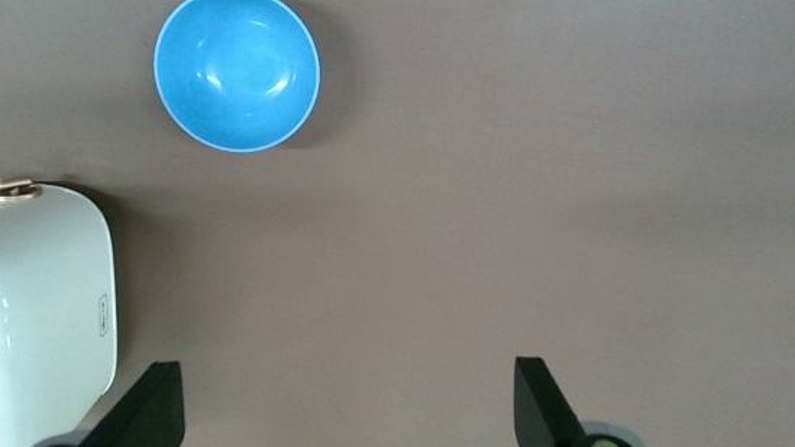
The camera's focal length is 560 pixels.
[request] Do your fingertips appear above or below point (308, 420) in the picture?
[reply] above
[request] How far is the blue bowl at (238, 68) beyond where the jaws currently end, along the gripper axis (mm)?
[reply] 341mm
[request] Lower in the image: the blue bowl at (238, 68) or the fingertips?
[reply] the fingertips
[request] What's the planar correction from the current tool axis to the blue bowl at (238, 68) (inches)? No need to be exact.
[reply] 5in left, then 4in up
